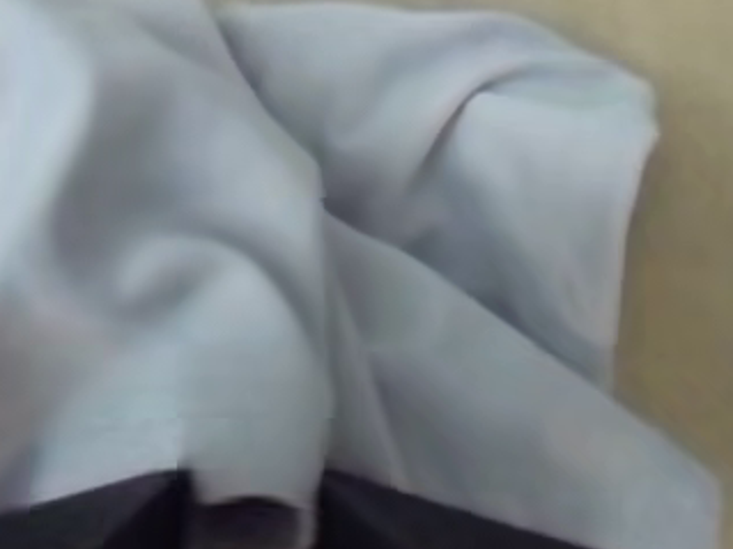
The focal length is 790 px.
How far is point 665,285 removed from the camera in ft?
0.698

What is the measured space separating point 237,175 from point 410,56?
0.066m

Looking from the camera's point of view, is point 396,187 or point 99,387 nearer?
point 99,387

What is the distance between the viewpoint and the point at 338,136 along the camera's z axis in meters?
0.160

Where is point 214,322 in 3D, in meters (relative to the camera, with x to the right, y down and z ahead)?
(-0.020, 0.006, 0.103)

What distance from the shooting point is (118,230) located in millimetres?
104

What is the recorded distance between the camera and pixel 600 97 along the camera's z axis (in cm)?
15.5

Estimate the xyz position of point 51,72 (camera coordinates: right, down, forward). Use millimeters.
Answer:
(-44, -29, 104)

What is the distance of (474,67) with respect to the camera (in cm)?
16.0

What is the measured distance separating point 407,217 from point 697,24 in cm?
13.1

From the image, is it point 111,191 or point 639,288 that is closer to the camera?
point 111,191

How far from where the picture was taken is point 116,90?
105mm

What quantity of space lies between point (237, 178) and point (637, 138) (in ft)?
0.257

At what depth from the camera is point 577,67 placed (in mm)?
166

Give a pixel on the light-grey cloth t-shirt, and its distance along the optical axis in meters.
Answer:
(116, 263), 0.103 meters

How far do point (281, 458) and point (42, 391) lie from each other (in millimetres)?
34

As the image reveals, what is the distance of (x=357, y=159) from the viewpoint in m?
0.160

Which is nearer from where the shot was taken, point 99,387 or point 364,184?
point 99,387
